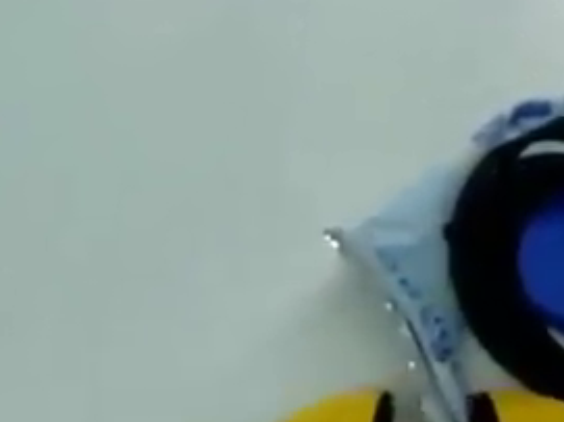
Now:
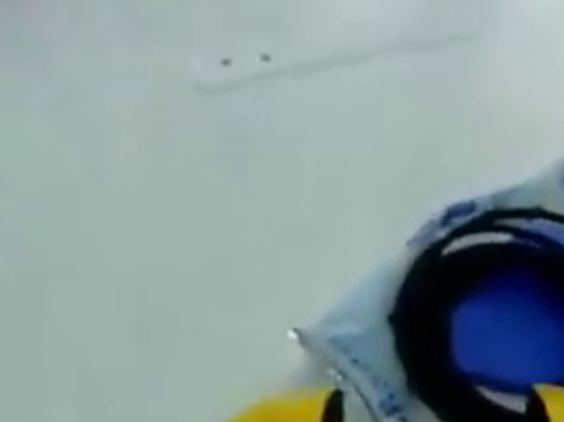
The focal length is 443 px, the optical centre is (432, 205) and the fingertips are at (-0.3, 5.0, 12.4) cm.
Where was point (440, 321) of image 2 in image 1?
[508, 240]
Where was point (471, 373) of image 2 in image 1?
[539, 309]
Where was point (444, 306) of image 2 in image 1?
[513, 222]
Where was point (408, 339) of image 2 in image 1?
[466, 259]
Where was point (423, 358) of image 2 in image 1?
[483, 285]
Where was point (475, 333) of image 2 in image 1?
[546, 259]
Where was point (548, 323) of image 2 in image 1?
out of view
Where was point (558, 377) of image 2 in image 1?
out of view
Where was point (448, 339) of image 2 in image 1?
[516, 264]
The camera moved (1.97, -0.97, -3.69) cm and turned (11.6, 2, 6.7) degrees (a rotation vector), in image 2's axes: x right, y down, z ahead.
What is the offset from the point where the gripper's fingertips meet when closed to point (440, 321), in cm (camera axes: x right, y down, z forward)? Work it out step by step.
Same point in image 1: (508, 240)
Lens distortion: small
Corrected for the turn = (508, 240) rotated by (-11.6, -2, -6.7) degrees = (504, 324)
Shift in x = 504 - 440 = 64 px
Pixels from centre = 504 - 432 = 72 px
Depth = (focal length * move right - pixels from centre * move ahead) / shift = (443 * 1.97 - 72 * (-3.69)) / 64 = (872.71 - (-265.68)) / 64 = 1138.39 / 64 = 17.8 cm
Right of the camera = (x - centre x) * depth / focal length = (440 - 432) * 17.8 / 443 = 0.3 cm
Down from the camera = (y - centre y) * depth / focal length = (321 - 205) * 17.8 / 443 = 4.7 cm
From the fingertips = (right, down, depth) - fingertips = (0.3, 4.7, 17.8) - (-0.3, 5.0, 12.4) = (0.6, -0.3, 5.4) cm
Between the fingers? no
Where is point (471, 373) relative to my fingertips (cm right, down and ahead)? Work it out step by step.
Same point in image 1: (539, 309)
Lens distortion: small
Corrected for the turn = (539, 309) rotated by (-11.6, -2, -6.7) degrees = (547, 395)
Shift in x = 547 - 471 = 76 px
Pixels from centre = 547 - 432 = 115 px
Depth = (focal length * move right - pixels from centre * move ahead) / shift = (443 * 1.97 - 115 * (-3.69)) / 76 = (872.71 - (-424.35)) / 76 = 1297.06 / 76 = 17.1 cm
Right of the camera ~ 1.6 cm
Down from the camera ~ 6.8 cm
From the fingertips = (right, down, depth) - fingertips = (1.6, 6.8, 17.1) - (-0.3, 5.0, 12.4) = (1.9, 1.8, 4.7) cm
Between the fingers? no
